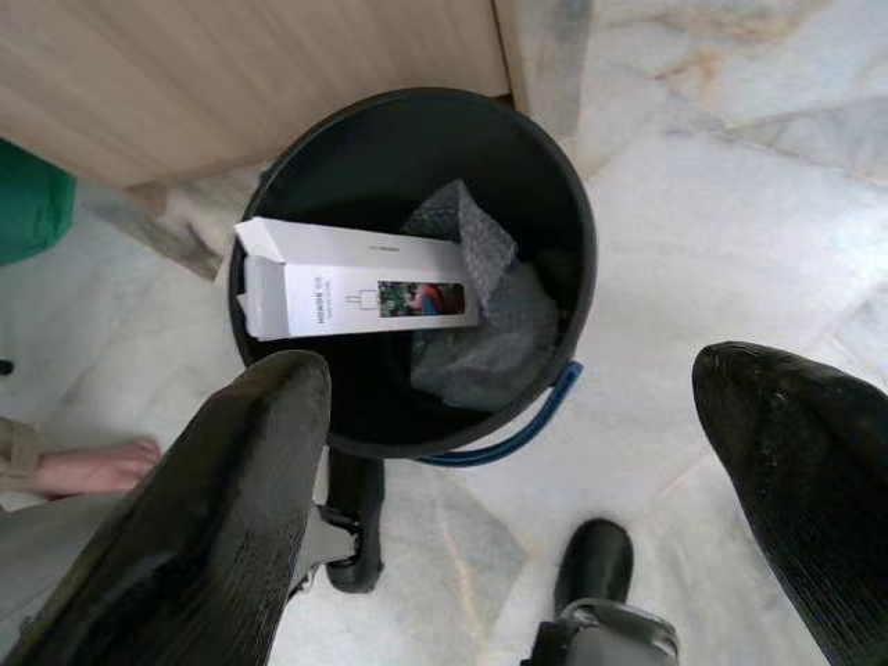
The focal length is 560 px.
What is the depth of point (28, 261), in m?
0.905
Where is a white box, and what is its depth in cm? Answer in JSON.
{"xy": [315, 280], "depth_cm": 46.1}
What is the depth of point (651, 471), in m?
0.597
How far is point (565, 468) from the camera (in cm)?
61.9
